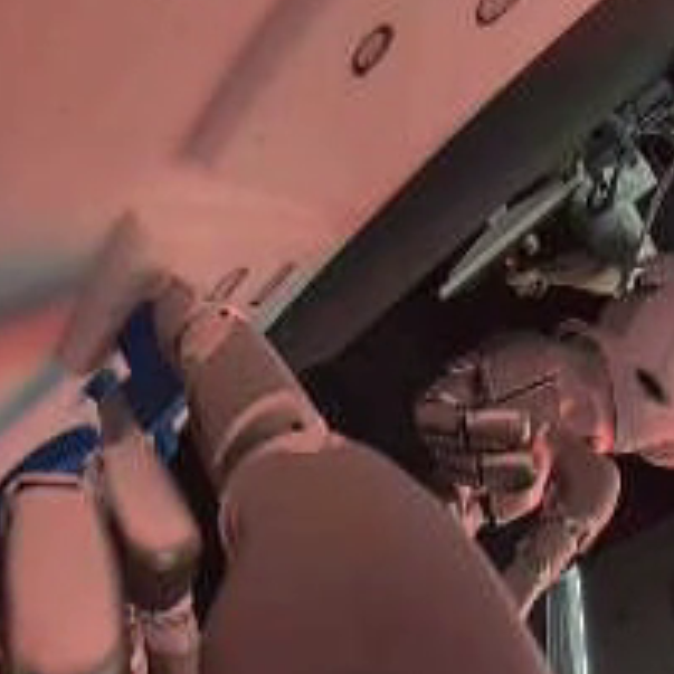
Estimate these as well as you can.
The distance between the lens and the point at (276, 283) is 0.200 m.
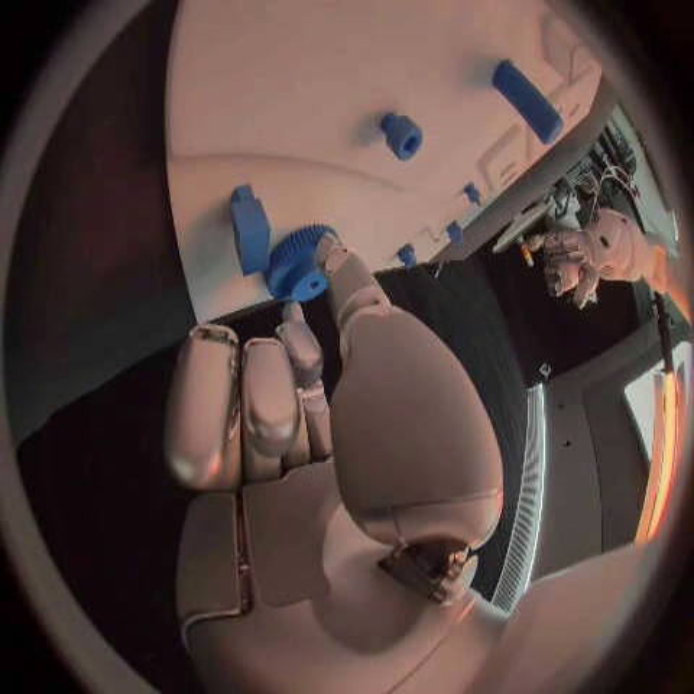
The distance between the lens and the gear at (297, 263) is 0.114 m.
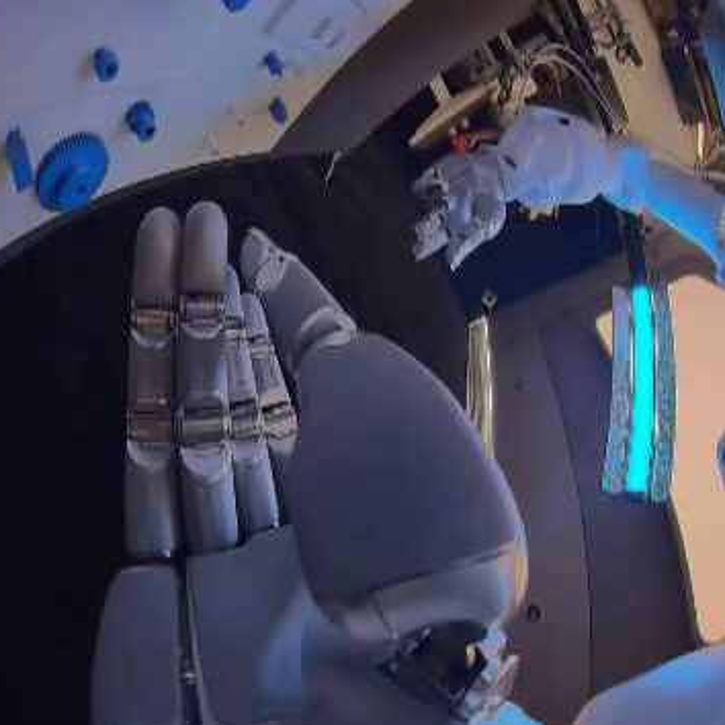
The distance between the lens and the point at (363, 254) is 1.410 m.
